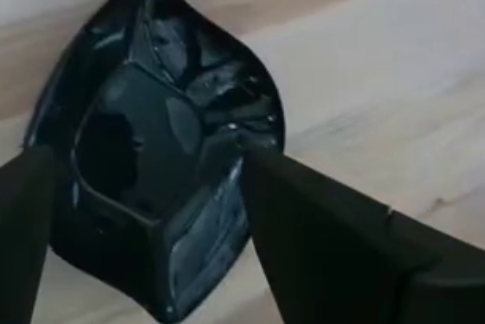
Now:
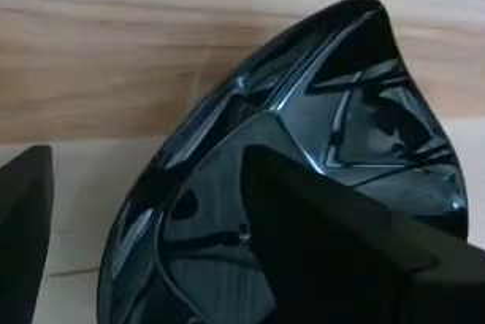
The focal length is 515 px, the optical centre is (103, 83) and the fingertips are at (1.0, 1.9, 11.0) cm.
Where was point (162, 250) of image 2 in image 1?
[83, 174]
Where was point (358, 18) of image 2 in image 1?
out of view
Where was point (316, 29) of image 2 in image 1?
[117, 7]
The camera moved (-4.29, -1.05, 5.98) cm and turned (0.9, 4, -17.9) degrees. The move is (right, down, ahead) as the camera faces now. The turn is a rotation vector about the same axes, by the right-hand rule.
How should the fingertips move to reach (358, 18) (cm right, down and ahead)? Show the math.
Match in image 1: out of view, so can't triangulate
Depth ≈ 10.1 cm
Right of the camera = (x - centre x) * depth / focal length = (358 - 103) * 10.1 / 515 = 5.0 cm
Down from the camera = (y - centre y) * depth / focal length = (18 - 83) * 10.1 / 515 = -1.3 cm
From the fingertips = (right, down, depth) - fingertips = (5.0, -1.3, 10.1) - (1.0, 1.9, 11.0) = (4.0, -3.2, -0.9) cm
Between the fingers? no
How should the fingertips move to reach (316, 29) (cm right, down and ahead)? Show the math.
Match in image 1: (117, 7)
Lens distortion: small
Corrected for the turn = (117, 7) rotated by (-0.9, -4, 17.9) degrees = (103, 18)
Shift in x = 103 - 316 = -213 px
Pixels from centre = 103 - 103 = 0 px
Depth = (focal length * move right - pixels from centre * move ahead) / shift = (515 * (-4.29) - 0 * 5.98) / (-213) = (-2209.35 - 0) / (-213) = -2209.35 / (-213) = 10.4 cm
Right of the camera = (x - centre x) * depth / focal length = (316 - 103) * 10.4 / 515 = 4.3 cm
Down from the camera = (y - centre y) * depth / focal length = (29 - 83) * 10.4 / 515 = -1.1 cm
From the fingertips = (right, down, depth) - fingertips = (4.3, -1.1, 10.4) - (1.0, 1.9, 11.0) = (3.3, -3.0, -0.6) cm
Between the fingers? no
